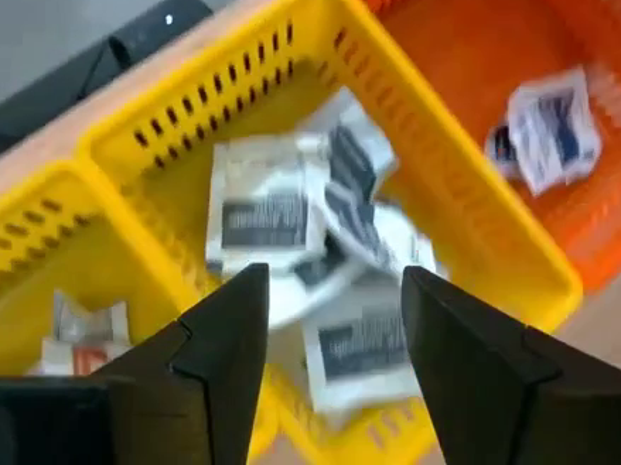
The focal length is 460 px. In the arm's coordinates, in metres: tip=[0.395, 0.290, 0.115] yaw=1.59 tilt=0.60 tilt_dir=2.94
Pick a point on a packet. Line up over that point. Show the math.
Packet: pixel (553, 133)
Spot straight below the gripper: (302, 304)
Gap right in the image ≈ 0.123 m
Gap up in the image ≈ 0.079 m
Image right, in the arm's axes = (cos(yaw), sin(yaw)) = (cos(1.59), sin(1.59)) = (-0.019, 1.000)
Image up, in the arm's axes = (-sin(yaw), cos(yaw)) = (-1.000, -0.019)
Move = gap right × image right + gap up × image up = 0.123 × (-0.019, 1.000) + 0.079 × (-1.000, -0.019) = (-0.081, 0.121) m
Goal = tip + move = (0.395, 0.290) + (-0.081, 0.121) = (0.314, 0.411) m
Length of the move = √((-0.081)² + 0.121²) = 0.146 m
Already lined up (within 0.02 m)? 0.146 ≥ 0.02, so no
